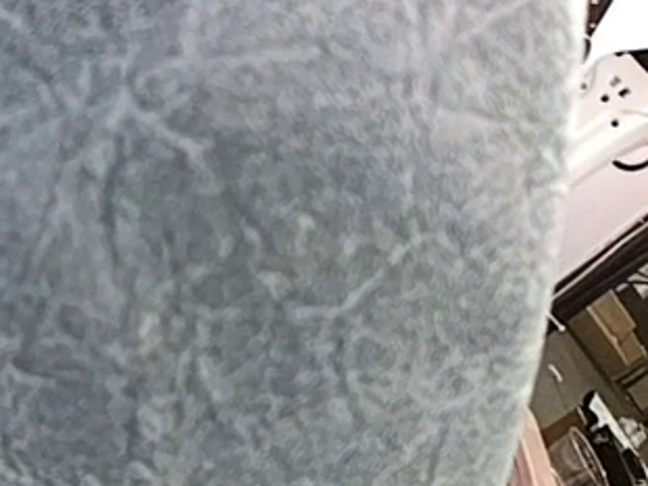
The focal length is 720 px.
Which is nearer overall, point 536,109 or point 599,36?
point 536,109

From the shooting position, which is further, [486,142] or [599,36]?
[599,36]

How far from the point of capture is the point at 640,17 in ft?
1.079

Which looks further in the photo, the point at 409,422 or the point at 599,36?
the point at 599,36

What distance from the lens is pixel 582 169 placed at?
0.461 m

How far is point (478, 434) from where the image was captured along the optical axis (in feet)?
0.203

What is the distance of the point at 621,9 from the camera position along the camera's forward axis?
0.306 metres

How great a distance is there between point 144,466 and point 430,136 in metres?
0.036

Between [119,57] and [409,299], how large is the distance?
0.028 m

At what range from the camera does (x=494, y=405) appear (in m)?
0.061

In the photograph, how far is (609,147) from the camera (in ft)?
1.474

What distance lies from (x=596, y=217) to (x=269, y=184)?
0.743 metres

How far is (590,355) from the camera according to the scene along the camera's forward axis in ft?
11.894

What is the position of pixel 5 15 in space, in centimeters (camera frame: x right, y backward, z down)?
(-2.1, -4.3, -1.5)

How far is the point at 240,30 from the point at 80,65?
1.1 cm

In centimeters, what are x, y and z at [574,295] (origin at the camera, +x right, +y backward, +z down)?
(27.8, -76.1, 5.6)

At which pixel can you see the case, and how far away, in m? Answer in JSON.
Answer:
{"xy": [138, 230], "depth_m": 0.050}

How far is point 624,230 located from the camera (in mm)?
737
